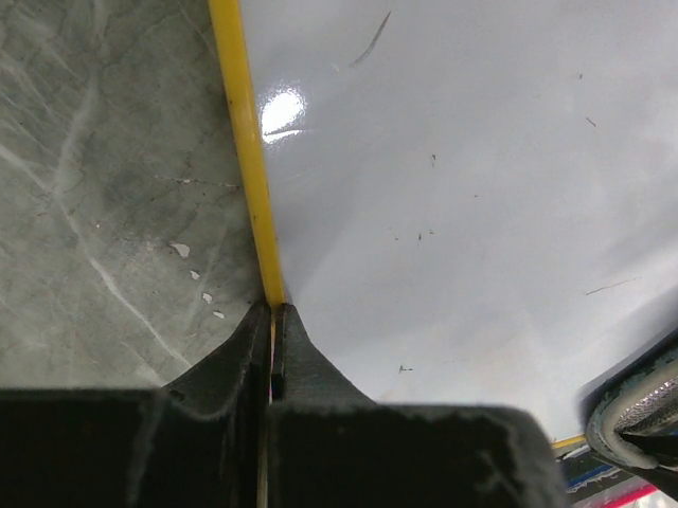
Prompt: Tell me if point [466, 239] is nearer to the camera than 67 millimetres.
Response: no

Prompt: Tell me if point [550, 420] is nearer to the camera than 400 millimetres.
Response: yes

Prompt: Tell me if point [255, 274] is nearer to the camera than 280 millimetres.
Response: yes

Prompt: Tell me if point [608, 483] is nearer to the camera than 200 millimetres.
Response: no

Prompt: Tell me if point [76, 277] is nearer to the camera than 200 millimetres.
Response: yes

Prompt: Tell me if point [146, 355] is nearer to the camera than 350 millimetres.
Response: yes

